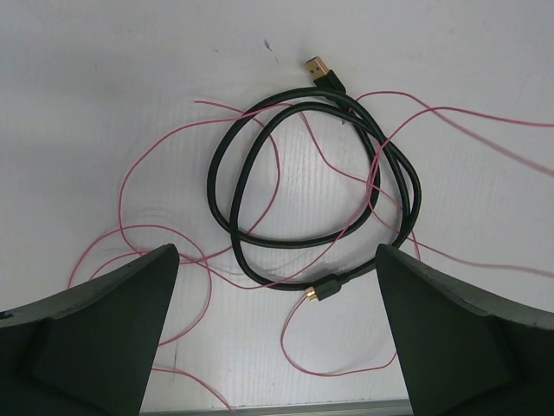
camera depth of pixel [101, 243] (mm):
223
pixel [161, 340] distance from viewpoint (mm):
247
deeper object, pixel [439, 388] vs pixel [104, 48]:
pixel [104, 48]
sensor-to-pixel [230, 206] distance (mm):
236
